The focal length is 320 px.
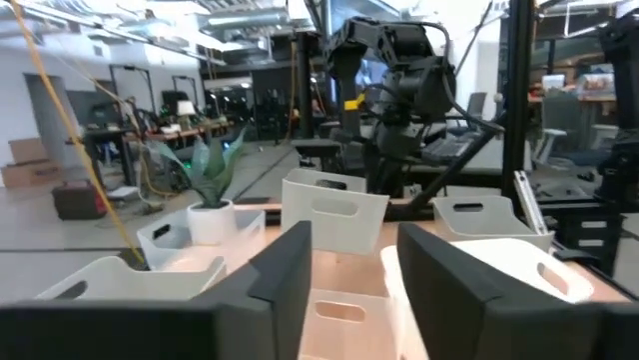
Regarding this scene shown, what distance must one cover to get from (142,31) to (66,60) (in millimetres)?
1049

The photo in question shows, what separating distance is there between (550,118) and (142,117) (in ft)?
15.40

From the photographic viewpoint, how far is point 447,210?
633mm

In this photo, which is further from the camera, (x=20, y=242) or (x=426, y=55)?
(x=20, y=242)

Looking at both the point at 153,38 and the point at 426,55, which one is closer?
the point at 426,55

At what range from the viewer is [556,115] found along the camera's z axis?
10.931 feet

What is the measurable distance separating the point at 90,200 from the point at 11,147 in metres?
2.12

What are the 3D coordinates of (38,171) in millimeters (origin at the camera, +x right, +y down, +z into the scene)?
(-4077, -164, 4595)

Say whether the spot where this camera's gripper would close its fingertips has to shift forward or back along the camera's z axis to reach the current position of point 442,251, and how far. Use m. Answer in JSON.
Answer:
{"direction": "back", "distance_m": 0.029}

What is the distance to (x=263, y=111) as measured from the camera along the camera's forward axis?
479.6 centimetres

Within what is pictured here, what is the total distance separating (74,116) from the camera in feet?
12.21

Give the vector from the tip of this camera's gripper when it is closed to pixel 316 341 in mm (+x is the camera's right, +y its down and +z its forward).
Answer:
(-17, 170, 276)

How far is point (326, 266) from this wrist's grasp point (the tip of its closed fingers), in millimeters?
476

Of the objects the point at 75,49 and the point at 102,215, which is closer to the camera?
the point at 102,215

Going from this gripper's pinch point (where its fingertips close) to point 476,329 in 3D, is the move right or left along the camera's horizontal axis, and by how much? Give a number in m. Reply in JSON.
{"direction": "right", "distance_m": 0.019}

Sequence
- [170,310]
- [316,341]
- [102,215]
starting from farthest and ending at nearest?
[102,215] > [316,341] > [170,310]

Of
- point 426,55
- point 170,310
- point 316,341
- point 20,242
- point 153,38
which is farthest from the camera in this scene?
point 153,38

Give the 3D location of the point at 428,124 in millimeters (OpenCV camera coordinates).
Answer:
(161, -88, 488)

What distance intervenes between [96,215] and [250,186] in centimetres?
170.7

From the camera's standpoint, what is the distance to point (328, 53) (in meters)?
0.70

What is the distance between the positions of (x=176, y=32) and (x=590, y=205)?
5.36m

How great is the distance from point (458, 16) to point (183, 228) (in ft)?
12.19

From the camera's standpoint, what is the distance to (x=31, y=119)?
4.58 m

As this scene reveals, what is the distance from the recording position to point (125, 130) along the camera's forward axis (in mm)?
3830

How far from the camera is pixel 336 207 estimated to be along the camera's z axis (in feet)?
1.43

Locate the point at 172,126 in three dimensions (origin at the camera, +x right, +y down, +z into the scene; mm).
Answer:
(-1890, -710, 4060)

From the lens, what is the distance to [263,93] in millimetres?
4751
